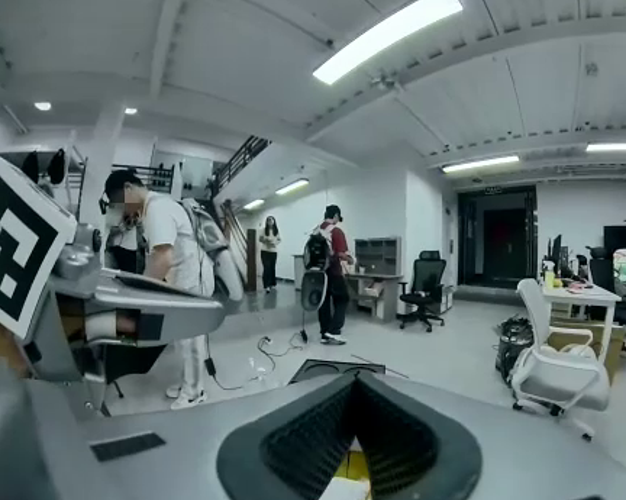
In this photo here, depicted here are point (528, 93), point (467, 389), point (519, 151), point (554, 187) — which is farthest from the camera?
point (554, 187)

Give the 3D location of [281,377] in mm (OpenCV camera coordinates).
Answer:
(-284, 1023, 1634)

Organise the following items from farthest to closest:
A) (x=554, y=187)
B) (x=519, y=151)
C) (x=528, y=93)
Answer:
(x=554, y=187)
(x=519, y=151)
(x=528, y=93)

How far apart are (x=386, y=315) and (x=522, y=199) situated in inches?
150.96

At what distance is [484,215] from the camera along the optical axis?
12.476 ft

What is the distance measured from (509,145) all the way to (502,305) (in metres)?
2.865

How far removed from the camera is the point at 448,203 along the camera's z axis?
3.831 metres

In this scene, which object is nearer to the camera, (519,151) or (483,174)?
(519,151)

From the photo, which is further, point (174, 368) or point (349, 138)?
point (349, 138)

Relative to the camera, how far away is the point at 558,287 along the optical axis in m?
1.068

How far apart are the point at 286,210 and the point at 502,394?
5211 millimetres

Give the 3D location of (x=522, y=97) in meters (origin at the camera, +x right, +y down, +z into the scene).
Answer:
(2.181, -1.773, 1.463)

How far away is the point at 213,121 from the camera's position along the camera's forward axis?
2.357 metres

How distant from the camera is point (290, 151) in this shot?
3776 millimetres

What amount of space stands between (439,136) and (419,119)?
55.3 centimetres

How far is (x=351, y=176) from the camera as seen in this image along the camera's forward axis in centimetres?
381.0

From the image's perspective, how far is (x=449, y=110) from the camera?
211.3 centimetres

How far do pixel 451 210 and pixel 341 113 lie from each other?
121.22 inches

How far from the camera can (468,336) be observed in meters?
2.048

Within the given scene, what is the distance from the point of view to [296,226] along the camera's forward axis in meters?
5.029

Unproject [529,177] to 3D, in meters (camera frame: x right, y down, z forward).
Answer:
(3.902, -1.457, 2.751)

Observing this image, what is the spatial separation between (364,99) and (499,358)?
285.4 cm

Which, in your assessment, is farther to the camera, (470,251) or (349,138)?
(470,251)
